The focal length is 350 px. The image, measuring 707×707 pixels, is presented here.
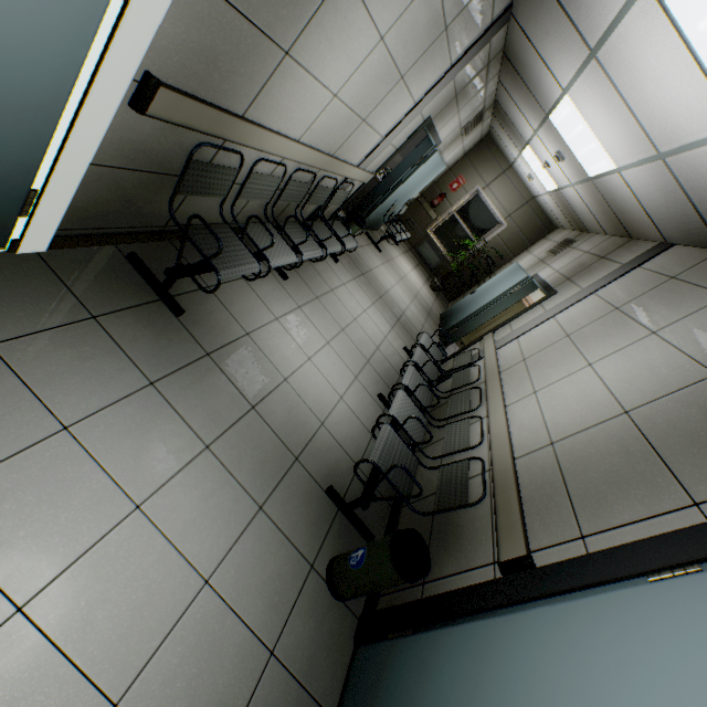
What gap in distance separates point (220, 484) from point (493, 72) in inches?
246

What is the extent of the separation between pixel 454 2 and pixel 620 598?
405cm

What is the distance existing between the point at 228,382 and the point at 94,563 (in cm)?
127

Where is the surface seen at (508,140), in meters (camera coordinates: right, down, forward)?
(3.30, -4.52, 7.51)

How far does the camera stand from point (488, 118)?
297 inches

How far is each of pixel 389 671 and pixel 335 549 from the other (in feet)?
2.43

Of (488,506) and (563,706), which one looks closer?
(563,706)

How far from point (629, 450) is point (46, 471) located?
2927 millimetres

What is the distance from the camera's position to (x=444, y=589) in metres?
2.06

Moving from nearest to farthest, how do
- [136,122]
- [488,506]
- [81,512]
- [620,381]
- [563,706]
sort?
[563,706], [81,512], [136,122], [488,506], [620,381]

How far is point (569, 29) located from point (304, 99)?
2325 millimetres

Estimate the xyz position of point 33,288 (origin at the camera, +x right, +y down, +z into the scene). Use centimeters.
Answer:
(-171, -35, 189)

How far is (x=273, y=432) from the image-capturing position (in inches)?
103

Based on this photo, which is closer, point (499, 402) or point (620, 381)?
point (620, 381)

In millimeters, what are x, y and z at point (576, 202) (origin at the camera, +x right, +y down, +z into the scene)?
(3800, -2574, 6035)

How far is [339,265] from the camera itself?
5496 mm

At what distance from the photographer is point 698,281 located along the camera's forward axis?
116 inches

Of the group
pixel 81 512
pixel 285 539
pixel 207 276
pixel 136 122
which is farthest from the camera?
pixel 207 276

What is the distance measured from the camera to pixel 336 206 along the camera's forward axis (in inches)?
194

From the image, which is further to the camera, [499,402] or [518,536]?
[499,402]

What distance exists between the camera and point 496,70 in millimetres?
5047

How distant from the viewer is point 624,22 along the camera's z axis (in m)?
2.32

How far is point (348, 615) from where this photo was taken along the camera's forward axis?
2236 mm
